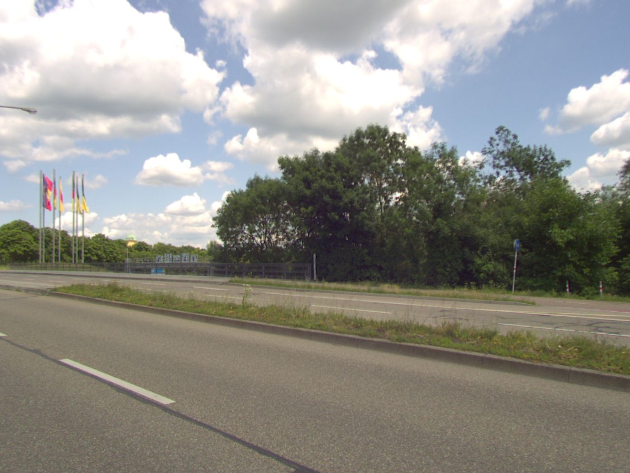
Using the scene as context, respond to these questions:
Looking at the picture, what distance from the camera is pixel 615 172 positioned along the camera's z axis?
103 ft

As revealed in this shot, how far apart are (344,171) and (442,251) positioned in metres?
7.42

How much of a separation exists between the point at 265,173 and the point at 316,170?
9668 mm

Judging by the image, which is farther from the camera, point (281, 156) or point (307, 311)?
point (281, 156)

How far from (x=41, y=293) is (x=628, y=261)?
3004 centimetres

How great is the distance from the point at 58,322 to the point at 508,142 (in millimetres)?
41279

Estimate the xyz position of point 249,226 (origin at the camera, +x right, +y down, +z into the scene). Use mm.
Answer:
(-5230, -733, 37632)

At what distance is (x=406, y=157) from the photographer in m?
29.8

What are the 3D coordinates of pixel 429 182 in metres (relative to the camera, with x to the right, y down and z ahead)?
(6.09, -2.76, 25.46)

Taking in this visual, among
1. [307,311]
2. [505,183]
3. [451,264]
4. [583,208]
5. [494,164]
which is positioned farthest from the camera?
[494,164]

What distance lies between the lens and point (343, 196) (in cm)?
2807

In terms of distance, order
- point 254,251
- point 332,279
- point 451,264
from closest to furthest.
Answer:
point 451,264
point 332,279
point 254,251

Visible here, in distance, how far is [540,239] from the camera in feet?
87.2

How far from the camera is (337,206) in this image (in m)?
30.7

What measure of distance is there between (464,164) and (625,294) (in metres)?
10.5

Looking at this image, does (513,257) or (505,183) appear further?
(505,183)

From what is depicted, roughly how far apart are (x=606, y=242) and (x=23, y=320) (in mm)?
25972

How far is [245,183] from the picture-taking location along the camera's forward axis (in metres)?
36.4

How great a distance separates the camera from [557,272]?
2492 centimetres

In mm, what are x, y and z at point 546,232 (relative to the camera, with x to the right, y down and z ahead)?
(12291, -175, 25533)

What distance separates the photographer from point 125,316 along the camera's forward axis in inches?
430

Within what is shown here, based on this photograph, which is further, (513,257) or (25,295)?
(513,257)

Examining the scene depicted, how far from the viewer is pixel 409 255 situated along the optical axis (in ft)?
92.7
